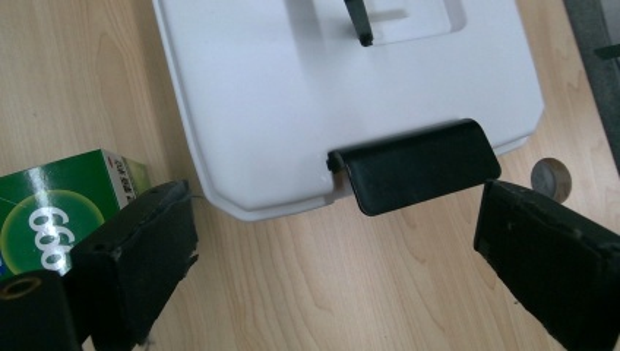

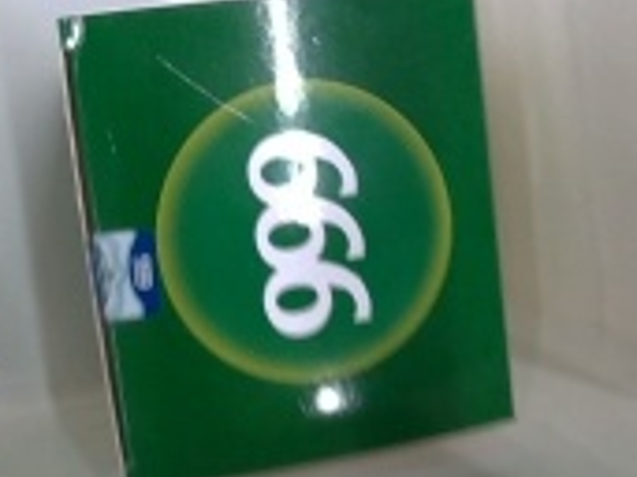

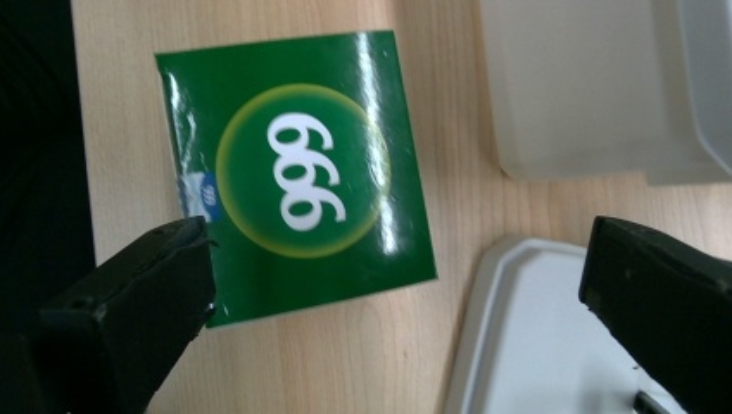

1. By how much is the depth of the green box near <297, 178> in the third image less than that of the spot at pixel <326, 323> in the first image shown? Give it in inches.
6.1 inches
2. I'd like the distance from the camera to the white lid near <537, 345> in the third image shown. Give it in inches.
7.2 inches
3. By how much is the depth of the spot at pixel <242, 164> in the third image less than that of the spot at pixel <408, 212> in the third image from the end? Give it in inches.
7.1 inches
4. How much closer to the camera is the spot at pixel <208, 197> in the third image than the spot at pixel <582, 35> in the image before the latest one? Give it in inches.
5.0 inches
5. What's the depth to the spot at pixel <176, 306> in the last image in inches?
2.8 inches
